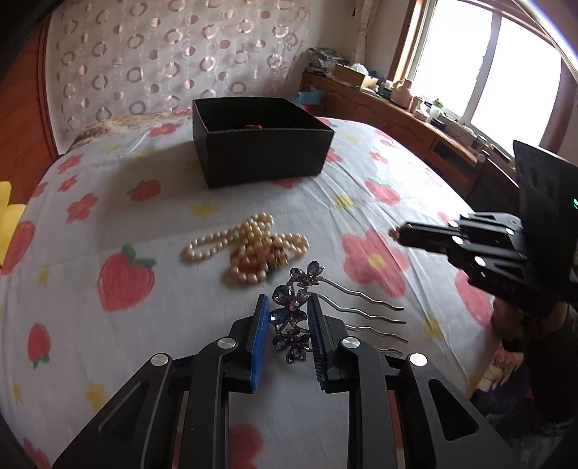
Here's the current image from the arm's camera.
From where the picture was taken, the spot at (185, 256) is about 0.14 m away.
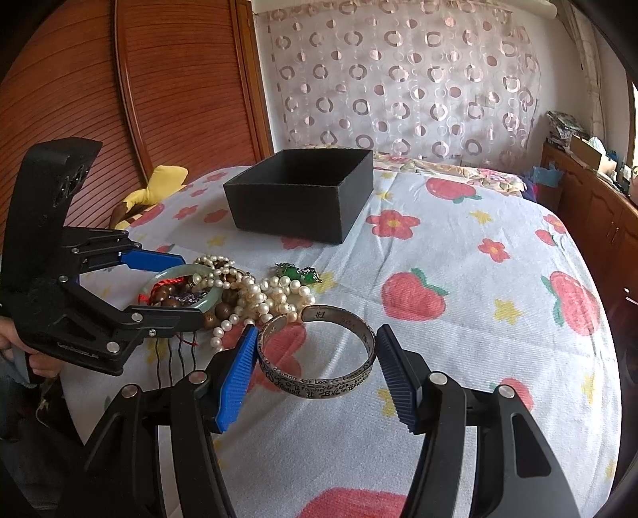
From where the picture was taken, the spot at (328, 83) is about 1.63 m away.
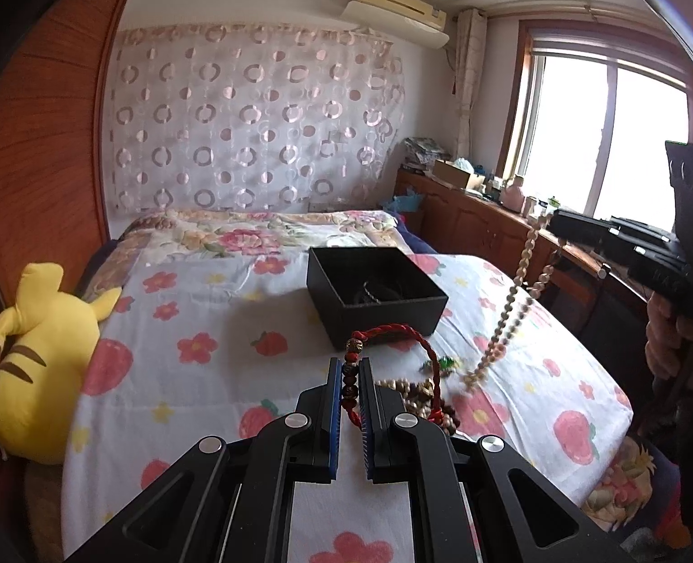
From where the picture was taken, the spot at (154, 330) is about 0.25 m away.
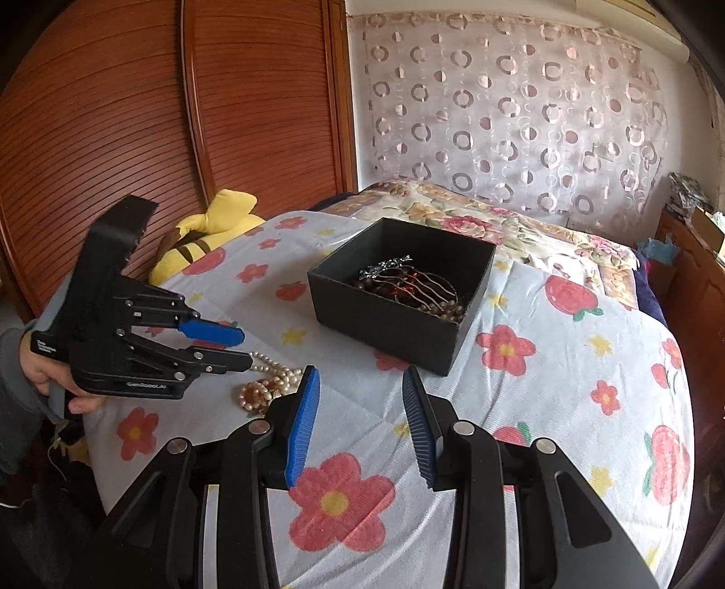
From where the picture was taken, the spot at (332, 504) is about 0.13 m away.
